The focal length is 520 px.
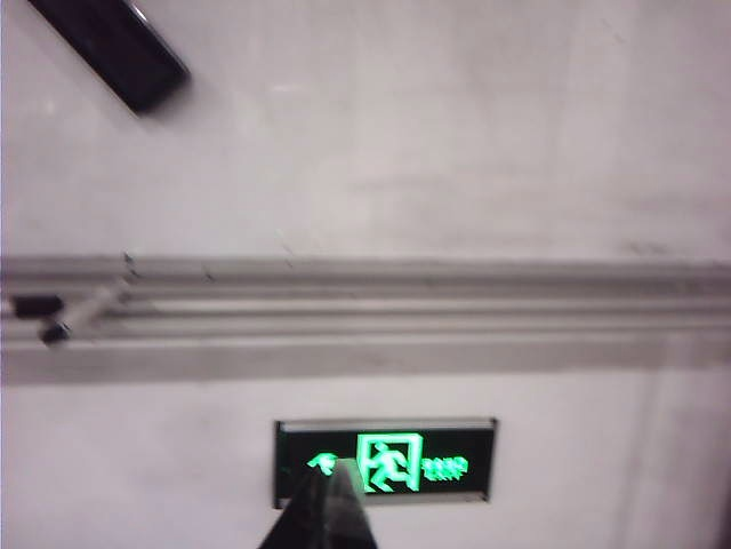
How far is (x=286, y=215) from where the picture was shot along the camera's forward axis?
0.45 m

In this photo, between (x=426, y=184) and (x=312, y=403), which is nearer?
(x=426, y=184)

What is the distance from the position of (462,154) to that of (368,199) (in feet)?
0.29

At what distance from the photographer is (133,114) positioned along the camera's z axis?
0.41 m

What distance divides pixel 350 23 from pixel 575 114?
20.4cm

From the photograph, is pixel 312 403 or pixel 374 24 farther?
pixel 312 403

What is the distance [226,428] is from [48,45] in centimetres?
34.9

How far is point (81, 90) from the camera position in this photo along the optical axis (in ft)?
1.30

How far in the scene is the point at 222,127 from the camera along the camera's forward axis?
417 millimetres

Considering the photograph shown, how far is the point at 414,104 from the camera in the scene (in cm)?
42.9

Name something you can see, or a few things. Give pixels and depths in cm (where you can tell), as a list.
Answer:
- tray (457, 301): 48.7 cm
- exit sign (387, 460)
- marker (85, 310): 37.0 cm

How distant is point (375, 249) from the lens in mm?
467

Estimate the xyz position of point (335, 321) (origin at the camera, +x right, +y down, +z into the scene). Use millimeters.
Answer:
(-33, 44, 466)

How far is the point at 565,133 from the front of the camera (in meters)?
0.45

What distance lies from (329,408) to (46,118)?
341mm

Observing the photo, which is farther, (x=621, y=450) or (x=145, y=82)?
(x=621, y=450)

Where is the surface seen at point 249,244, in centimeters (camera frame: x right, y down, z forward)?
(-10.7, -2.5, 45.2)

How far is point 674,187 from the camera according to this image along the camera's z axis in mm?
480
